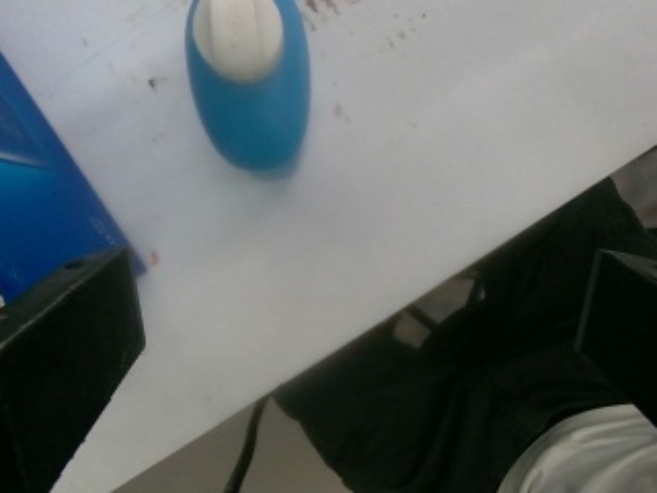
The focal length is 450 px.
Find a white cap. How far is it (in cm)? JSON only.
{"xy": [237, 25], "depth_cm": 15.4}
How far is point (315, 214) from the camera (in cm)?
35.9
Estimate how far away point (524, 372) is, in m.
0.501
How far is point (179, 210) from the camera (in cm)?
35.4
